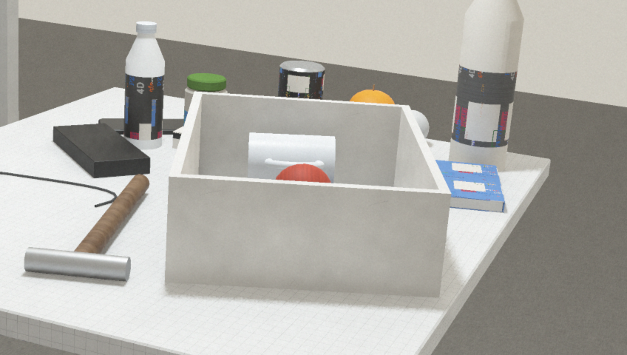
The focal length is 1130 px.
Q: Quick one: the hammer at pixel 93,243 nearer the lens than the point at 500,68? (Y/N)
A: Y
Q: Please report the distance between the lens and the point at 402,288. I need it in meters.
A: About 1.24 meters
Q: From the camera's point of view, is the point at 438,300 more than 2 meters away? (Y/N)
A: N
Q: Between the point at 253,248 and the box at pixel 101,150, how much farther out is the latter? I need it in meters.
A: About 0.38 meters
